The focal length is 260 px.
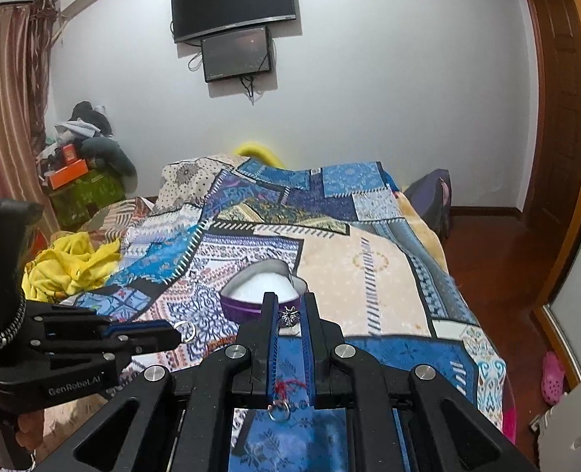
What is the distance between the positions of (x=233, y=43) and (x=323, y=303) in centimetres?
143.8

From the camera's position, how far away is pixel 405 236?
1.763 feet

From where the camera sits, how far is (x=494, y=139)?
50.42 inches

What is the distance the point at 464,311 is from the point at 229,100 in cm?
152.1

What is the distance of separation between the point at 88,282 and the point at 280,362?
578 mm

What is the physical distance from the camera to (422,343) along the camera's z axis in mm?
219

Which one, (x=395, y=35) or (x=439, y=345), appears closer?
(x=439, y=345)

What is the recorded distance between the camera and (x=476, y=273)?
3.714 ft

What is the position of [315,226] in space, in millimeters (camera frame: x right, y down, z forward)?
(43, -16, 440)

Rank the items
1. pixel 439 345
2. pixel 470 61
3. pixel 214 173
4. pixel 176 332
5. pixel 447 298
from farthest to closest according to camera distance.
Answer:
1. pixel 470 61
2. pixel 214 173
3. pixel 447 298
4. pixel 439 345
5. pixel 176 332

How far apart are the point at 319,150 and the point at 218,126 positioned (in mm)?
629

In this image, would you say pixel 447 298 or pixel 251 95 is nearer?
pixel 447 298

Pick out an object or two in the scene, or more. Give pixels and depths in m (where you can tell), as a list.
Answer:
- red cord (280, 388)
- small silver star-shaped charm (290, 316): 0.270 m
- small ring (186, 330)
- patchwork bedspread (377, 270): 0.339 m
- tin (261, 295)
- metal ring (279, 412)

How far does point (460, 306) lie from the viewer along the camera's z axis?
276mm

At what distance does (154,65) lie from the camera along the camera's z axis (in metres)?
1.226

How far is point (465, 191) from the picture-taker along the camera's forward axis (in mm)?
1511

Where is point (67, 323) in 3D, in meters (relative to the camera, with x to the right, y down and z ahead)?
(-0.158, 0.062, 0.125)

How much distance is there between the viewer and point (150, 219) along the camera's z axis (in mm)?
686
